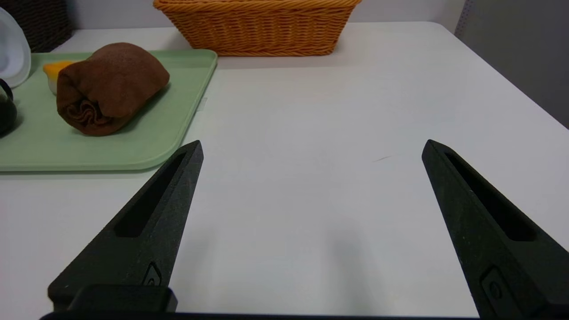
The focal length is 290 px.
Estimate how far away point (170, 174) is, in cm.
9.7
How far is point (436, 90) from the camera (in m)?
0.359
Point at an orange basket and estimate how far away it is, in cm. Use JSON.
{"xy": [260, 26], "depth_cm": 40.7}
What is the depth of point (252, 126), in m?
0.311
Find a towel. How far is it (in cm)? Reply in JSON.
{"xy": [111, 86], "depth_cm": 27.3}
